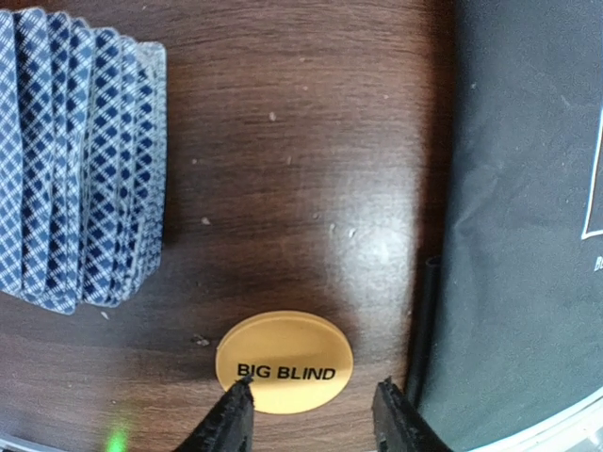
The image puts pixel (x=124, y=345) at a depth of 4 inches.
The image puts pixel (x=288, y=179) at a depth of 3 inches.
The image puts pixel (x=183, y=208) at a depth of 3 inches.
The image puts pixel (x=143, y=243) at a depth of 3 inches.
